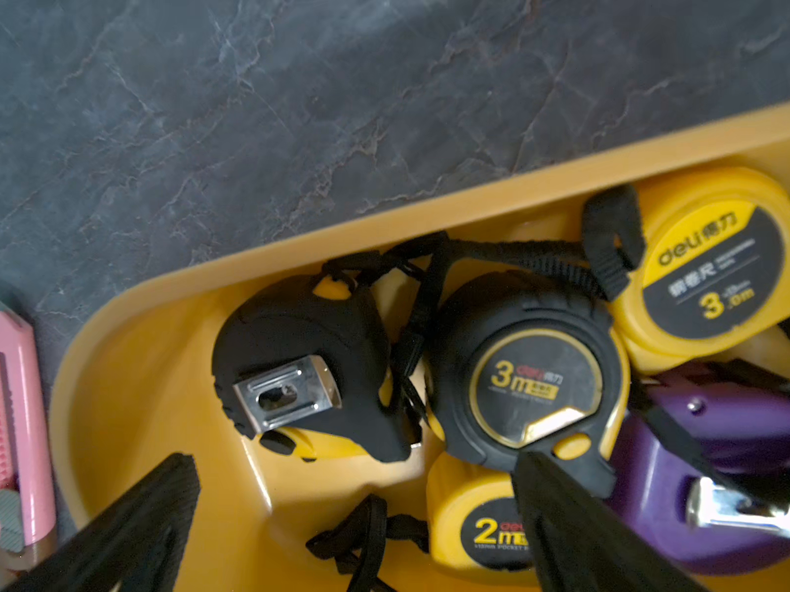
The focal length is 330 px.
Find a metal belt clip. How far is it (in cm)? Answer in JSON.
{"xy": [306, 369], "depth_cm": 10.3}
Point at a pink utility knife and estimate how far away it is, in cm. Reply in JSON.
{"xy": [14, 425], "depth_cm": 15.1}
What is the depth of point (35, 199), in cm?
14.0
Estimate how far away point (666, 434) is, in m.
0.11
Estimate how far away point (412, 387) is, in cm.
12.0
